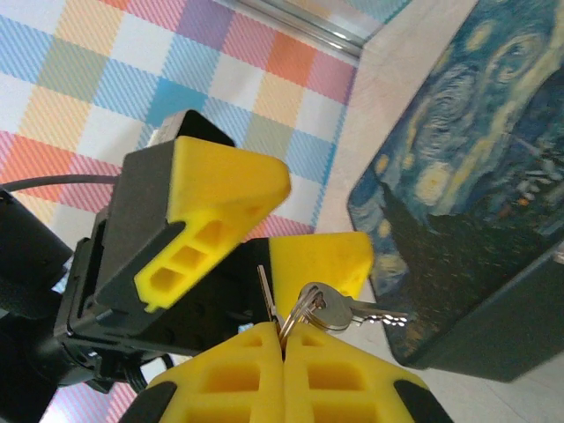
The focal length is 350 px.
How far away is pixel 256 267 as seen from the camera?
0.645ft

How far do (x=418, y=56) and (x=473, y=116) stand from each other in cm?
29.7

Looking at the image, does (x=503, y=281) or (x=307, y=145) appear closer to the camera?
(x=503, y=281)

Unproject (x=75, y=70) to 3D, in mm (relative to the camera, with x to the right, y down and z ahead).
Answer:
(-339, -239, 573)

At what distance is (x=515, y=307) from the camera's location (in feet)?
0.562

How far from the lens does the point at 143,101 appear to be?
604 mm

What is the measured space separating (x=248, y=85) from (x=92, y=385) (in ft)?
1.891

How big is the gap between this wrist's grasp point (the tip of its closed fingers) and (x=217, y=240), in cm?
3.8

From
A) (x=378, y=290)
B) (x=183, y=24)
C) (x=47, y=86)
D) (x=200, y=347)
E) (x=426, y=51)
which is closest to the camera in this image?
(x=200, y=347)

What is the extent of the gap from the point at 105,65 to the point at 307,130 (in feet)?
1.249

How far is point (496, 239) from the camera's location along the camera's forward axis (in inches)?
6.86

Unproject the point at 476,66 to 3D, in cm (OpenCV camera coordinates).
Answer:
(13.0, -9.6, 22.5)

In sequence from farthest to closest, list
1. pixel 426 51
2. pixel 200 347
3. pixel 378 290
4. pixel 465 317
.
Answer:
pixel 426 51 → pixel 378 290 → pixel 465 317 → pixel 200 347

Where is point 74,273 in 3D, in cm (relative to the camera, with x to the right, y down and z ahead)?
(-8.4, 2.5, 14.2)

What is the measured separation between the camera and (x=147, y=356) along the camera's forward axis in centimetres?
16.8

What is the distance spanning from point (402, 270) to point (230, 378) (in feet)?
0.622

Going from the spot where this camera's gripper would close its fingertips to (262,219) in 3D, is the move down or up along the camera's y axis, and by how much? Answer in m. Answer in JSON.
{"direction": "up", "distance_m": 0.033}

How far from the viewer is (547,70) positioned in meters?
0.175

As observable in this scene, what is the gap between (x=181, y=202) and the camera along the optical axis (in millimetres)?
99

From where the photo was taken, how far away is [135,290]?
109 mm

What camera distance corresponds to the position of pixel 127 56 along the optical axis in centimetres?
59.7

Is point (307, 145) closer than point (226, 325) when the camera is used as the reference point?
No

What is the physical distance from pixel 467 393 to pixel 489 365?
0.064 m

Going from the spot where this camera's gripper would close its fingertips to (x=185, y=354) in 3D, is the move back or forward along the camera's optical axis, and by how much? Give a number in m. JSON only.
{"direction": "forward", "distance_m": 0.056}

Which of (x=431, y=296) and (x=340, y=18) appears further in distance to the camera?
(x=340, y=18)

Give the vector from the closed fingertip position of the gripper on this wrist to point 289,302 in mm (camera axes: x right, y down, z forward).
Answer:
(4, 10, 80)

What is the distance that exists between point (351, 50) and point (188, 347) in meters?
0.695
